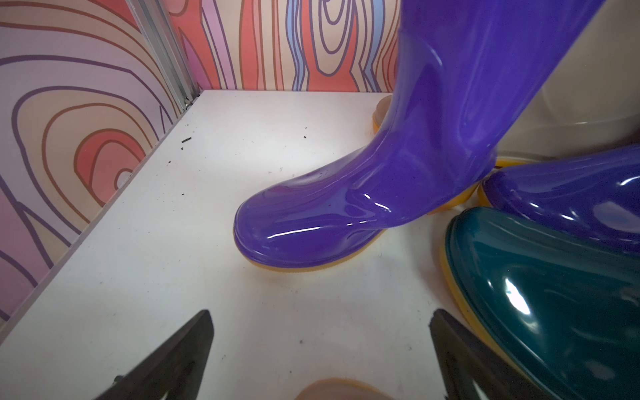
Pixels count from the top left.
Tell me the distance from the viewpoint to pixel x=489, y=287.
About 14.3cm.
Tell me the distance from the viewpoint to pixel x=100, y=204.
About 29.1cm.
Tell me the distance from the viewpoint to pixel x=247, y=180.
About 25.5cm.
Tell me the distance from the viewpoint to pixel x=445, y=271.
About 17.2cm.
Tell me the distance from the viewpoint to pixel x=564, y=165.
About 18.0cm.
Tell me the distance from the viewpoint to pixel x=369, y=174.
About 16.4cm.
